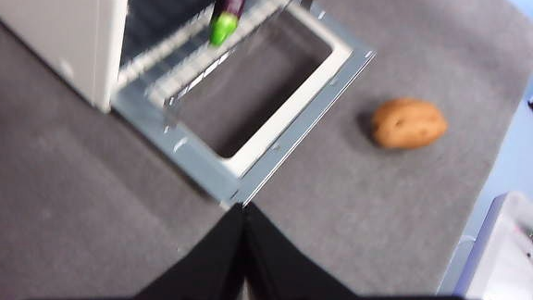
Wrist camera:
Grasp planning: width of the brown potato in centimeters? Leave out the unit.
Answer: 6.0
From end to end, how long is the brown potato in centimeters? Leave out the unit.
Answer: 9.0
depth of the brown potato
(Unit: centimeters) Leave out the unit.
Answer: 49.4
